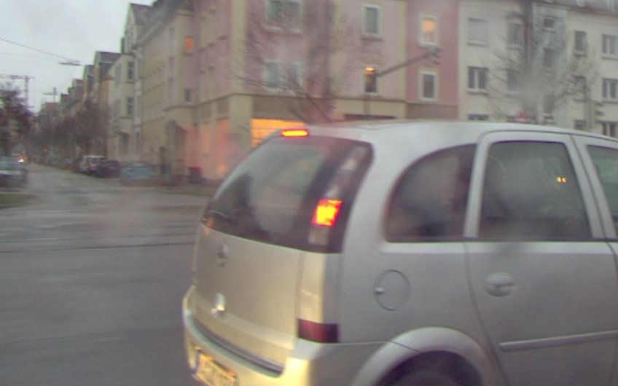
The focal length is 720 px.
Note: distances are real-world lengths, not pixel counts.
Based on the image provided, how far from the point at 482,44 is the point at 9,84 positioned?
40644mm

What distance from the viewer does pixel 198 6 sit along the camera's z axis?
47.9 metres

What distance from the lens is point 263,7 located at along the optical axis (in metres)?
41.0

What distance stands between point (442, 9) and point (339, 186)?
1772 inches

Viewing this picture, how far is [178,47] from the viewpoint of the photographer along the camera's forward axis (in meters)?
49.6

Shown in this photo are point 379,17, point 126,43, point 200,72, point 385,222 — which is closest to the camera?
point 385,222

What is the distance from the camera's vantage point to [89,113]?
66476 millimetres

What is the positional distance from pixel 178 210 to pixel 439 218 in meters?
1.03

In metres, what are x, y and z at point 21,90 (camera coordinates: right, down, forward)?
(-24.52, -8.57, 63.60)

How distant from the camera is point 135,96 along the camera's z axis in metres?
72.5

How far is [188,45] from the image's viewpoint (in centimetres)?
4981

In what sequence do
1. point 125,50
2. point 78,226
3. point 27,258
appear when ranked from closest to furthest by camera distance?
point 27,258
point 78,226
point 125,50

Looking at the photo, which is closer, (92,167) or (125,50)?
(92,167)

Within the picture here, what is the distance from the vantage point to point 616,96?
169ft

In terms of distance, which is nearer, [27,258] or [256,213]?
[256,213]

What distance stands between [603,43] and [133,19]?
45977mm

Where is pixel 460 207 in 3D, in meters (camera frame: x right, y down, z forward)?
(0.66, 0.06, 3.09)

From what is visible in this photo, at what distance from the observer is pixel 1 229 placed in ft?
39.7

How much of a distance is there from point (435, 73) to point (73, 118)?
46.8 m

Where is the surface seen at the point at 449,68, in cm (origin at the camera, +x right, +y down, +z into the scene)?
(923, -781, 4595)

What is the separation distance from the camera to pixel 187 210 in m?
2.63

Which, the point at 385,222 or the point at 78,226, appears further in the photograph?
the point at 78,226

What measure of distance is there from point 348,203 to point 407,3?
143 feet
